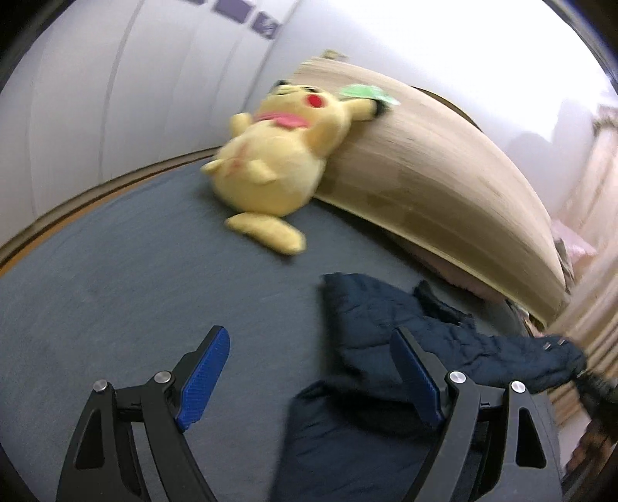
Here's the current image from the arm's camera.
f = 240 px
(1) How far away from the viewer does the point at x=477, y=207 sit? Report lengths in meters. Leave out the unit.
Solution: 0.455
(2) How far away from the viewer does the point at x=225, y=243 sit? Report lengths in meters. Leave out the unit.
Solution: 0.320
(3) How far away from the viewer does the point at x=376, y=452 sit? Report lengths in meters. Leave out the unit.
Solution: 0.169
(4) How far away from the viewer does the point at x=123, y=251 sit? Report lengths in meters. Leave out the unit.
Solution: 0.224
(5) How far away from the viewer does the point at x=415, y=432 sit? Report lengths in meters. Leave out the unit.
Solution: 0.195
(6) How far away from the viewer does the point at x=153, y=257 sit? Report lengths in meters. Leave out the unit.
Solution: 0.244
